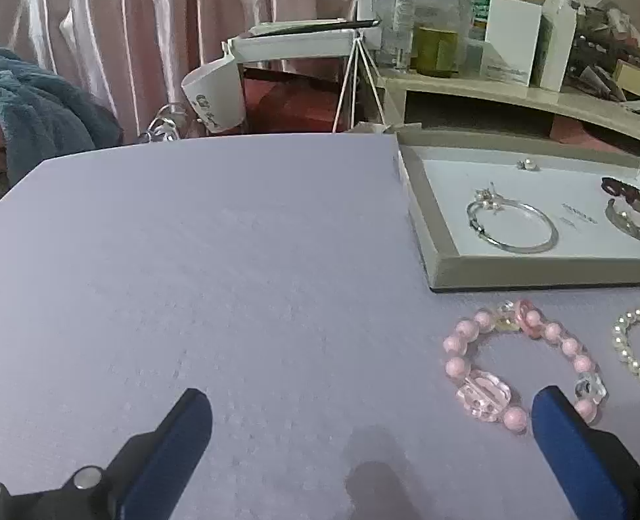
- Estimate the camera's range to pixel x=520, y=8.
a: 621 mm b: 1329 mm c: 909 mm
- a
- Let me know the depth of pixel x=565, y=187.
a: 203 mm b: 124 mm c: 332 mm d: 76 mm
- c
- Please report the distance between the lens and pixel x=86, y=169.
a: 1489 mm b: 630 mm c: 968 mm d: 409 mm
- d
- When you look at this photo, can you tell me which of the two, pixel x=443, y=451 or pixel x=161, y=260, is positioned farther away from the camera that took it?
a: pixel x=161, y=260 b: pixel x=443, y=451
- a
- In this picture, how far from the camera is pixel x=92, y=31?
a: 840 mm b: 1824 mm c: 1238 mm
- a
- Could you estimate how far pixel x=301, y=427 is from the camera?
a: 403 mm b: 166 mm c: 628 mm d: 259 mm
- b
